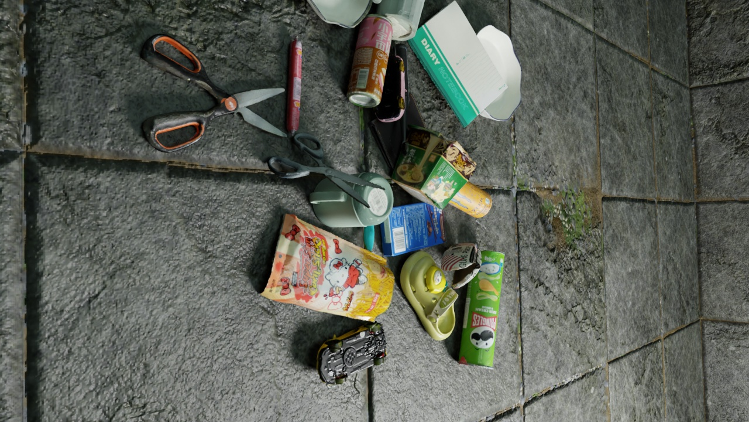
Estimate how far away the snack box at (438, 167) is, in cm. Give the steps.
Endpoints: (402, 148), (468, 181)
Actual span ≈ 13.2 cm
Span in pixels = √((468 - 402)² + (181 - 148)²) = 74 px
Focal length ≈ 540 px
Depth = focal length · actual span / span in pixels = 540 · 13.2 / 74 = 96.3 cm
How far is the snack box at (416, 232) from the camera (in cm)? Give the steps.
Endpoints: (380, 230), (444, 230)
Actual span ≈ 11.7 cm
Span in pixels = 444 - 380 = 64 px
Depth = focal length · actual span / span in pixels = 540 · 11.7 / 64 = 98.7 cm
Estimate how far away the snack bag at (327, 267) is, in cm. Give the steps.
Endpoints: (274, 254), (393, 289)
Actual span ≈ 19.2 cm
Span in pixels = √((393 - 274)² + (289 - 254)²) = 124 px
Depth = focal length · actual span / span in pixels = 540 · 19.2 / 124 = 83.6 cm
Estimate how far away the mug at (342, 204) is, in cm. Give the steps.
Endpoints: (312, 207), (393, 195)
Actual span ≈ 12.6 cm
Span in pixels = √((393 - 312)² + (207 - 195)²) = 82 px
Depth = focal length · actual span / span in pixels = 540 · 12.6 / 82 = 83.0 cm
